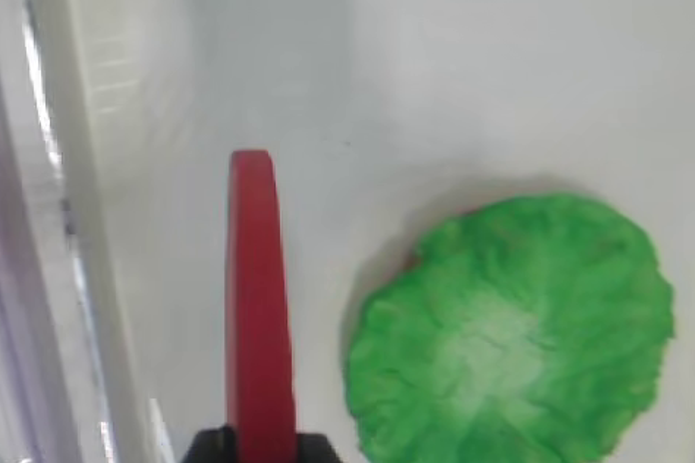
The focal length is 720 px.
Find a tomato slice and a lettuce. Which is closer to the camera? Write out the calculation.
Tomato slice: at (260, 362), depth ≈ 10.0 cm
Lettuce: at (509, 346), depth ≈ 24.9 cm
Compare the depths: 10.0 < 24.9
Closer: tomato slice
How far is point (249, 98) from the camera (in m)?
0.22
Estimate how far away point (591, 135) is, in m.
0.25
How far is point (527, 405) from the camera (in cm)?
26.3
